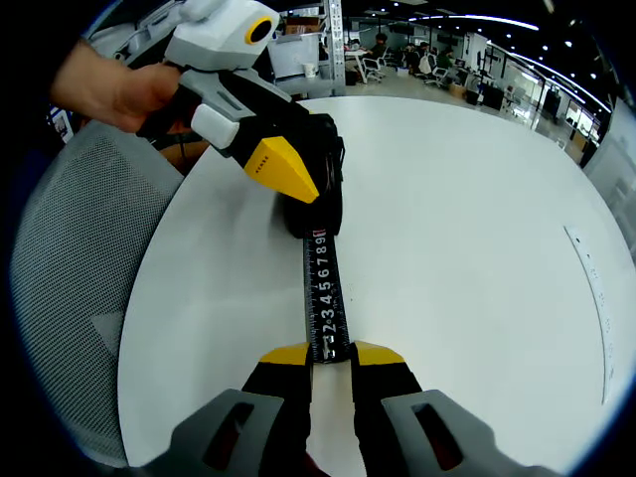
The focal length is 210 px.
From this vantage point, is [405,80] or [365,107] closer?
[365,107]

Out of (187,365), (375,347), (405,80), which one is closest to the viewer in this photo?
(375,347)

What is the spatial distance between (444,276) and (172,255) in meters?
0.26

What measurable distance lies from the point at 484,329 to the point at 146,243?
1.264ft

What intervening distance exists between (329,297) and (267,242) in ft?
0.26

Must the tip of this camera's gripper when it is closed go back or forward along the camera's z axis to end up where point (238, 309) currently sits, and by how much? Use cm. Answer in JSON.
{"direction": "forward", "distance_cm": 2.0}

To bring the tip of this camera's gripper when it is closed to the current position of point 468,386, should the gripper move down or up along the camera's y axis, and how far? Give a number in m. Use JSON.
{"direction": "down", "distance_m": 0.037}

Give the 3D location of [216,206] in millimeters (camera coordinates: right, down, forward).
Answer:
(-127, -43, 217)

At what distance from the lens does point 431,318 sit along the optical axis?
131mm

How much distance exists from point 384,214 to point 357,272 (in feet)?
0.22

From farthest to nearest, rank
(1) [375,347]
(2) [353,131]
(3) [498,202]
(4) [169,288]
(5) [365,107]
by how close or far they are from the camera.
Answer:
1. (5) [365,107]
2. (2) [353,131]
3. (3) [498,202]
4. (4) [169,288]
5. (1) [375,347]

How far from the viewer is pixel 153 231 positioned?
0.23 m

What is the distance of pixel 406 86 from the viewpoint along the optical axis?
324.5 centimetres

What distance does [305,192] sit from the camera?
0.12 metres

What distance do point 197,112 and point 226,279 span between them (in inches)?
5.10

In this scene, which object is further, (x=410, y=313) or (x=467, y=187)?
(x=467, y=187)

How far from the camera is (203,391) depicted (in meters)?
0.11

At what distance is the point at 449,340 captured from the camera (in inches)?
4.69

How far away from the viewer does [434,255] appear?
0.523 feet

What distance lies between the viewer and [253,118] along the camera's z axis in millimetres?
105

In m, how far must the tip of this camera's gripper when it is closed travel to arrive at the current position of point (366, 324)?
0.03

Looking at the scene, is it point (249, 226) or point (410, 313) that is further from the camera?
point (249, 226)

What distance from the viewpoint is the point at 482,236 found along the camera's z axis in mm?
166

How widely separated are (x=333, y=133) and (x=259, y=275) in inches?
4.76

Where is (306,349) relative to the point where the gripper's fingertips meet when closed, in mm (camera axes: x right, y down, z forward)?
(-14, -10, -31)

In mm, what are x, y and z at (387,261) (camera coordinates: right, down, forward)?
(47, 14, 160)

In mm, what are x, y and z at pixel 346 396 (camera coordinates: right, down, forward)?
(12, 95, 106)
